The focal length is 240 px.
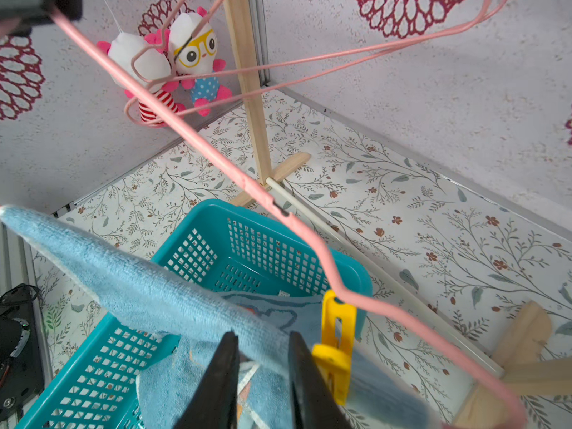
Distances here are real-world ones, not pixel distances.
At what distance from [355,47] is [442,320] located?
1.643 ft

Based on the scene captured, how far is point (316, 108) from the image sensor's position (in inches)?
26.39

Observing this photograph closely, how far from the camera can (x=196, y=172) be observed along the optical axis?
546 millimetres

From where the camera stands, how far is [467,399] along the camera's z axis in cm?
30.5

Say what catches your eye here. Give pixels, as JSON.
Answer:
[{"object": "yellow clothespin", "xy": [338, 334]}, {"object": "blue towel", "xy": [151, 286]}]

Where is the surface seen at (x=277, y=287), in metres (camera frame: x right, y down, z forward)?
(-0.015, 0.109, 0.389)

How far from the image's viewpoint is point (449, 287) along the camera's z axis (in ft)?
1.249

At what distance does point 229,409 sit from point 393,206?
0.450m

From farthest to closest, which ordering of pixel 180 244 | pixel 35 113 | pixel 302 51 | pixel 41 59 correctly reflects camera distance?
pixel 302 51 → pixel 35 113 → pixel 41 59 → pixel 180 244

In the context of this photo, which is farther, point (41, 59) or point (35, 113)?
point (35, 113)

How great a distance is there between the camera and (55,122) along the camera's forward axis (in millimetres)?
471

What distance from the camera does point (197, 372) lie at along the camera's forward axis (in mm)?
251

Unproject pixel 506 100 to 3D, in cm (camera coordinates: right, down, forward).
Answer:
(34.7, -16.9, 41.7)

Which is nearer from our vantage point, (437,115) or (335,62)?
(437,115)

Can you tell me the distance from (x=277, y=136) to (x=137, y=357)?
496 millimetres

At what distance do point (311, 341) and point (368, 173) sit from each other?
0.342 metres

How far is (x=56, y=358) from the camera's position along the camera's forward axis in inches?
13.50

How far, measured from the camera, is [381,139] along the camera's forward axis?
57.8 cm
